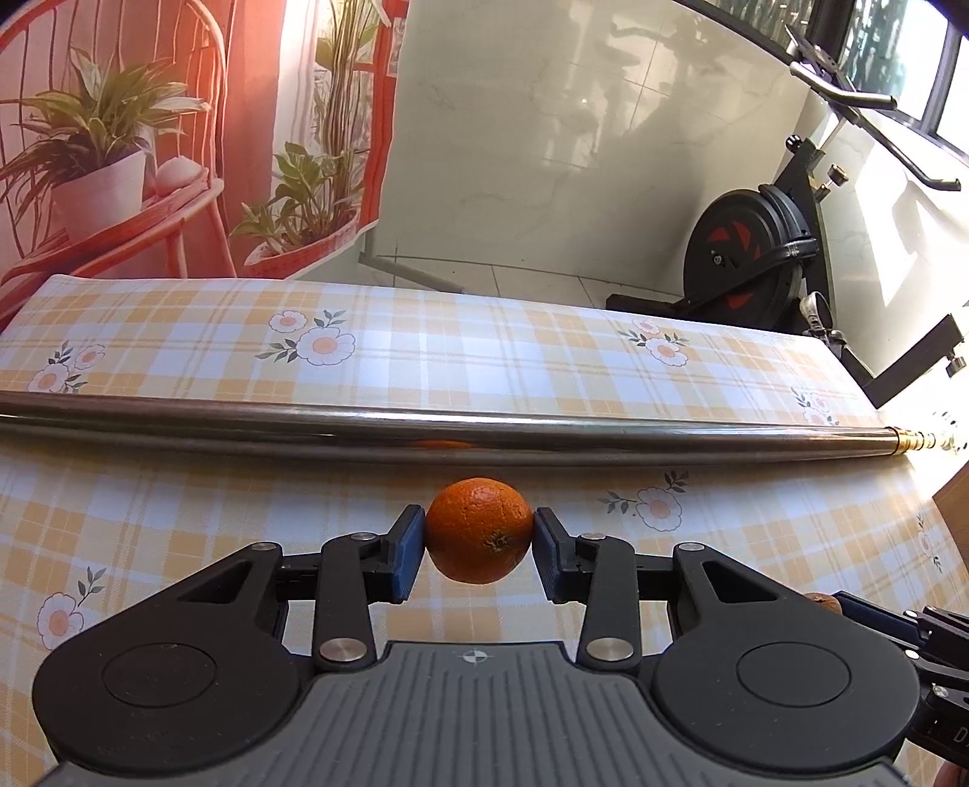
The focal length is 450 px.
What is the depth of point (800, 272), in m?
0.849
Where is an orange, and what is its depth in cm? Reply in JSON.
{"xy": [480, 530], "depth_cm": 13.7}
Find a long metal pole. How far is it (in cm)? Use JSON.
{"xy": [424, 433], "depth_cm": 21.3}
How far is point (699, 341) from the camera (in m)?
0.384
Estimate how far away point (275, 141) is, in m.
0.608
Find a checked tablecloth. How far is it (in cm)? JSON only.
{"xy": [182, 521], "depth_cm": 17.9}
